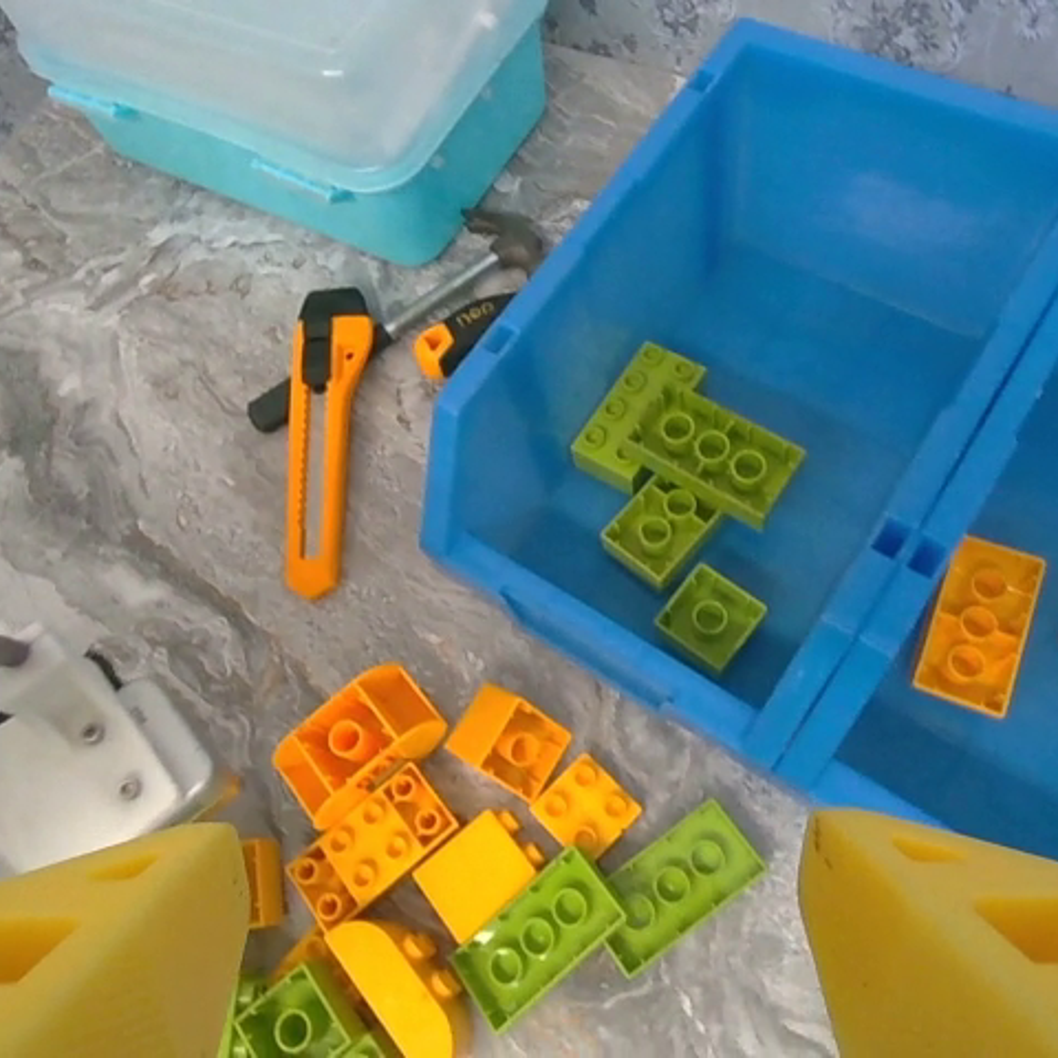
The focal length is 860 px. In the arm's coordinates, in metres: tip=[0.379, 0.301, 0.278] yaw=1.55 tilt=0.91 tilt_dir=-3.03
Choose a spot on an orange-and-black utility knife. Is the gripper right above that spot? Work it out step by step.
Orange-and-black utility knife: at (316, 441)
Spot straight below the gripper: (636, 919)
Offset right in the picture ≈ -0.135 m
Offset up in the picture ≈ 0.210 m
Picture right, in the arm's axes = (cos(yaw), sin(yaw)) = (cos(1.55), sin(1.55)) = (0.021, 1.000)
Picture up, in the arm's axes = (-sin(yaw), cos(yaw)) = (-1.000, 0.021)
Move = offset right × picture right + offset up × picture up = -0.135 × (0.021, 1.000) + 0.210 × (-1.000, 0.021) = (-0.213, -0.131) m
Target = tip + move = (0.379, 0.301) + (-0.213, -0.131) = (0.166, 0.170) m
Length of the move = √((-0.213)² + (-0.131)²) = 0.250 m
Lined up (within 0.02 m)? 0.250 ≥ 0.02, so no
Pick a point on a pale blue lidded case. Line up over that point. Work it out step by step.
Pale blue lidded case: at (314, 91)
Spot straight below the gripper: (636, 919)
Offset right in the picture ≈ -0.106 m
Offset up in the picture ≈ 0.320 m
Picture right, in the arm's axes = (cos(yaw), sin(yaw)) = (cos(1.55), sin(1.55)) = (0.021, 1.000)
Picture up, in the arm's axes = (-sin(yaw), cos(yaw)) = (-1.000, 0.021)
Move = offset right × picture right + offset up × picture up = -0.106 × (0.021, 1.000) + 0.320 × (-1.000, 0.021) = (-0.322, -0.099) m
Target = tip + move = (0.379, 0.301) + (-0.322, -0.099) = (0.057, 0.202) m
Length of the move = √((-0.322)² + (-0.099)²) = 0.337 m
Lined up to begin with (within 0.02 m)? 0.337 ≥ 0.02, so no
